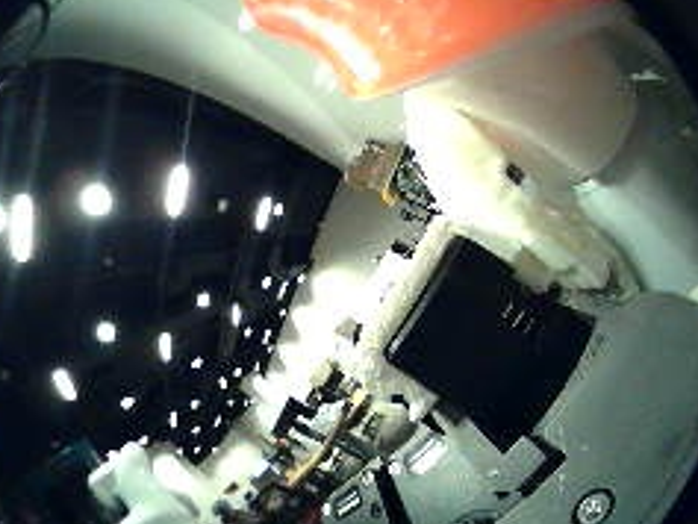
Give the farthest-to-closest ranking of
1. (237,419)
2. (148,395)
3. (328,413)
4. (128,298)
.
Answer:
(237,419) → (148,395) → (128,298) → (328,413)

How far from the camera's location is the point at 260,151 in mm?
3826

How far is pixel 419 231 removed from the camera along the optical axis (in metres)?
5.87

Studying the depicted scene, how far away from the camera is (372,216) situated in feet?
21.18

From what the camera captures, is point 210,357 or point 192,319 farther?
point 210,357

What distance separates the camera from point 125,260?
2185 millimetres

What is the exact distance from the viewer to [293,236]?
5984mm

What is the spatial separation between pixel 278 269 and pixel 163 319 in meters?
3.23

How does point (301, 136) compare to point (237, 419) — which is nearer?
point (301, 136)

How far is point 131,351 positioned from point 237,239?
298.7 centimetres

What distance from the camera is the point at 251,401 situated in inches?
264.98

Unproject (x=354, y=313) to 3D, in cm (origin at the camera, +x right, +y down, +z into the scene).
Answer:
(18.5, 149.5, 637.9)

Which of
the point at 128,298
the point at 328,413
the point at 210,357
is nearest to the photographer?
the point at 328,413

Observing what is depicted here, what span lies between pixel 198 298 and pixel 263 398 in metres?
5.27

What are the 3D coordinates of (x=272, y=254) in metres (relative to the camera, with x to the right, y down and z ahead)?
(-1.940, -0.208, 5.480)

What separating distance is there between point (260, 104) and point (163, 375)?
499.7 centimetres

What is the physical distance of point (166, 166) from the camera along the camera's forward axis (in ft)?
7.65

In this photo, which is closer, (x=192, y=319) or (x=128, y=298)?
(x=128, y=298)

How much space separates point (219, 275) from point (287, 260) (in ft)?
7.28

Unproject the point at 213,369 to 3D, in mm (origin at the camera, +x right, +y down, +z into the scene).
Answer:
(-3563, 2813, 4832)

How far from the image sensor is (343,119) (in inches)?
75.99

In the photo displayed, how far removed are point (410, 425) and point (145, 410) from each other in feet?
17.45

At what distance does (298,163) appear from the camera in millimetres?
4981
